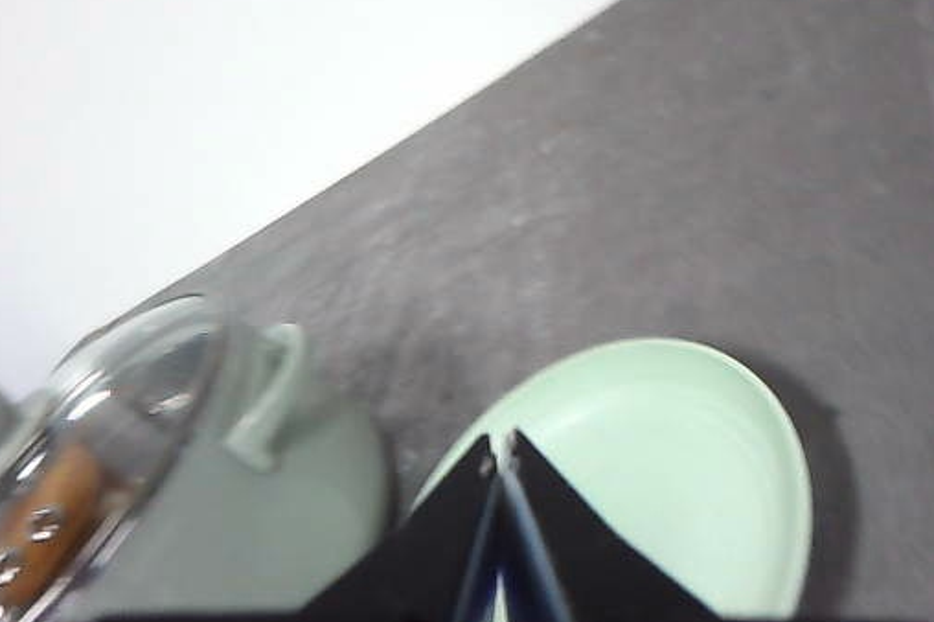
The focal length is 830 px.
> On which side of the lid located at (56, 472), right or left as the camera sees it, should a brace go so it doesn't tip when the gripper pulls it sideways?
right
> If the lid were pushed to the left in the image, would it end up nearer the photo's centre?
no
